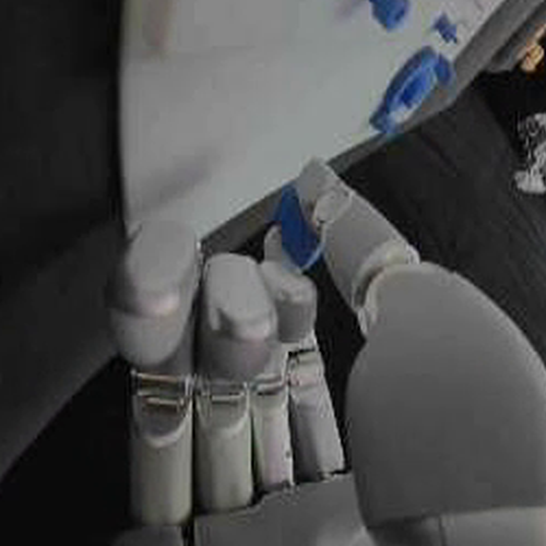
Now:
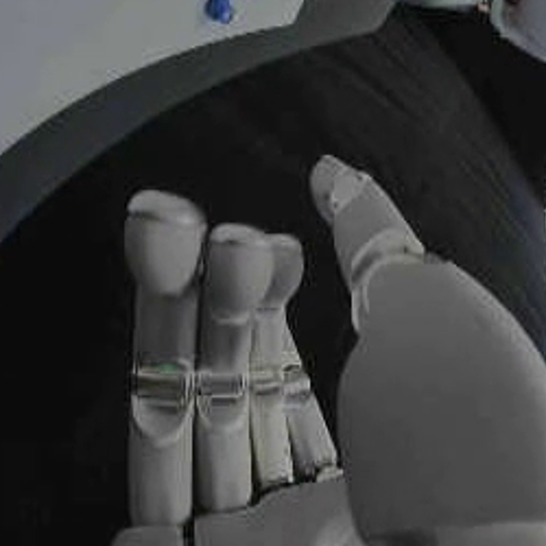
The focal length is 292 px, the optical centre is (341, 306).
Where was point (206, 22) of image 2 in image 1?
[368, 130]
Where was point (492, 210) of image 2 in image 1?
[531, 268]
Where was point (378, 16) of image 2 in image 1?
[456, 94]
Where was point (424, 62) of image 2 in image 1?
[469, 117]
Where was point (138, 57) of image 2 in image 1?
[319, 159]
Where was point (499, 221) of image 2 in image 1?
[537, 279]
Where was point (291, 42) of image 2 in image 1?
[401, 131]
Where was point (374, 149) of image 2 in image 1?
[429, 208]
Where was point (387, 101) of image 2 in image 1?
[439, 159]
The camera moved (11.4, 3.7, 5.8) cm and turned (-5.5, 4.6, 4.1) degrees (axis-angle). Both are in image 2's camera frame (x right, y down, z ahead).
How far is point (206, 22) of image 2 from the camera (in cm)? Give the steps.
Match in image 1: (368, 130)
Lens distortion: too large to triangulate
Depth ~ 19.8 cm
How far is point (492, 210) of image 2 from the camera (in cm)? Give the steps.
Match in image 1: (531, 268)
Lens distortion: too large to triangulate
Depth ~ 151.2 cm
